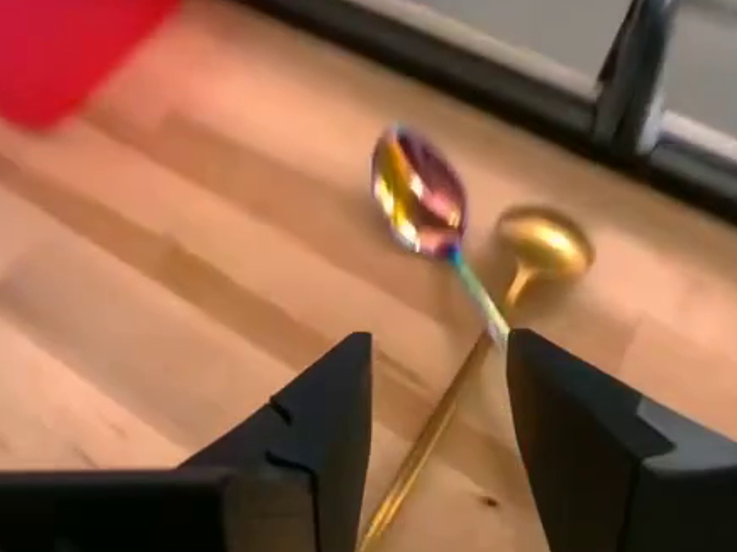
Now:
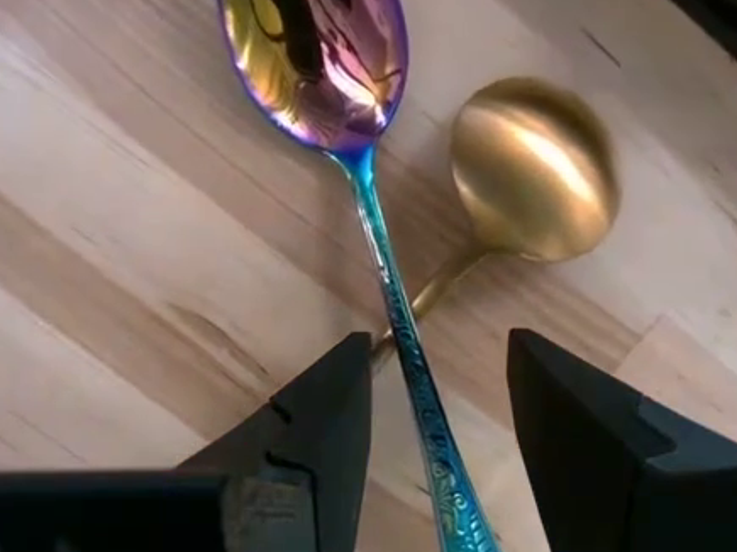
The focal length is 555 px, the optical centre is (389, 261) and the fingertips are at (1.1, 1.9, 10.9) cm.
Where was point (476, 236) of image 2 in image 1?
[522, 275]
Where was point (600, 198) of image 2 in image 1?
[581, 251]
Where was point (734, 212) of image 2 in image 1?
[654, 249]
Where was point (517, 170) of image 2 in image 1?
[534, 241]
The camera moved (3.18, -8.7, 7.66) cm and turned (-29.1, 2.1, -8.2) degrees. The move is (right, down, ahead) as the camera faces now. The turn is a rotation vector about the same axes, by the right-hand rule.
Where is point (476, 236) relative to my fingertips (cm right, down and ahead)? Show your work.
In image 1: (522, 275)
Lens distortion: small
Without the rotation = (522, 275) rotated by (29.1, -2.1, 8.2) degrees = (533, -6)
Shift in y = -6 - 236 = -242 px
Pixels from centre = -6 - 261 = -267 px
Depth = (focal length * move down - pixels from centre * move ahead) / shift = (555 * (-8.7) - (-267) * 7.66) / (-242) = (-4828.5 - (-2045.22)) / (-242) = -2783.28 / (-242) = 11.5 cm
Right of the camera = (x - centre x) * depth / focal length = (476 - 389) * 11.5 / 555 = 1.8 cm
Down from the camera = (y - centre y) * depth / focal length = (236 - 261) * 11.5 / 555 = -0.5 cm
From the fingertips = (right, down, depth) - fingertips = (1.8, -0.5, 11.5) - (1.1, 1.9, 10.9) = (0.7, -2.4, 0.6) cm
Between the fingers? no
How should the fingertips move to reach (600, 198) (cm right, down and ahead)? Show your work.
In image 1: (581, 251)
Lens distortion: small
Without the rotation = (581, 251) rotated by (29.1, -2.1, 8.2) degrees = (605, -25)
Shift in y = -25 - 198 = -223 px
Pixels from centre = -25 - 261 = -286 px
Depth = (focal length * move down - pixels from centre * move ahead) / shift = (555 * (-8.7) - (-286) * 7.66) / (-223) = (-4828.5 - (-2190.76)) / (-223) = -2637.74 / (-223) = 11.8 cm
Right of the camera = (x - centre x) * depth / focal length = (600 - 389) * 11.8 / 555 = 4.5 cm
Down from the camera = (y - centre y) * depth / focal length = (198 - 261) * 11.8 / 555 = -1.3 cm
From the fingertips = (right, down, depth) - fingertips = (4.5, -1.3, 11.8) - (1.1, 1.9, 10.9) = (3.4, -3.2, 0.9) cm
Between the fingers? no
